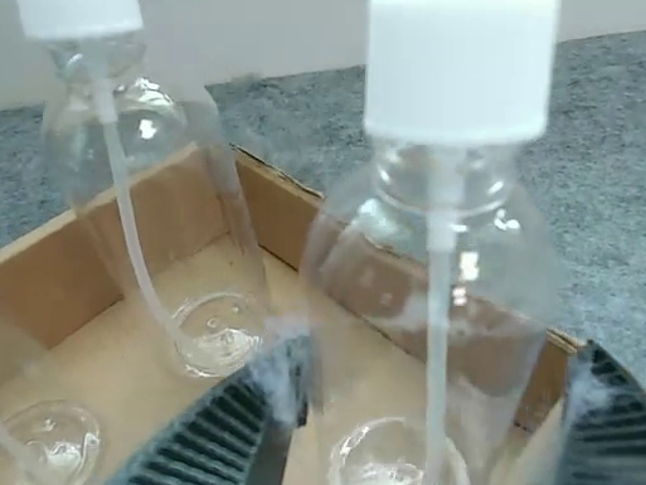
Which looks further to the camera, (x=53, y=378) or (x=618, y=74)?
(x=618, y=74)

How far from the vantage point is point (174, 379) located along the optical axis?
191 mm

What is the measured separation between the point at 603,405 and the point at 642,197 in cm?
16.4

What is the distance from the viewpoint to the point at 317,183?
26.2cm

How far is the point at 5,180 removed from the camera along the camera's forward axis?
302mm

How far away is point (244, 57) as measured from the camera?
1.024 feet

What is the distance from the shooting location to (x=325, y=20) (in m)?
0.30

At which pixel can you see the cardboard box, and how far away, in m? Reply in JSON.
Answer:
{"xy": [49, 280], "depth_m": 0.191}

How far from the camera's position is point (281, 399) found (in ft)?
0.35

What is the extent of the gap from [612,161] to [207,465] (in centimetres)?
22.2

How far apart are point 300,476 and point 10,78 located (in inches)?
11.11

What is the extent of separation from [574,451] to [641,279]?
0.441ft

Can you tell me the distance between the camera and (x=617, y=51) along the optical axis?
31.1 cm

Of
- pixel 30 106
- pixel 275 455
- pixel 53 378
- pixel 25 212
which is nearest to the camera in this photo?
pixel 275 455

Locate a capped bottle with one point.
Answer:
(438, 253)

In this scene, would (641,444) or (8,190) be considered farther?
(8,190)

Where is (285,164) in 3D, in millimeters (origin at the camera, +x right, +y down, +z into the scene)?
(-18, -38, 276)

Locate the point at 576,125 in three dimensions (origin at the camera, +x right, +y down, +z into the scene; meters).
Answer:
(0.118, -0.055, 0.268)

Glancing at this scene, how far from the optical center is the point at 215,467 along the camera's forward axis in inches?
3.57
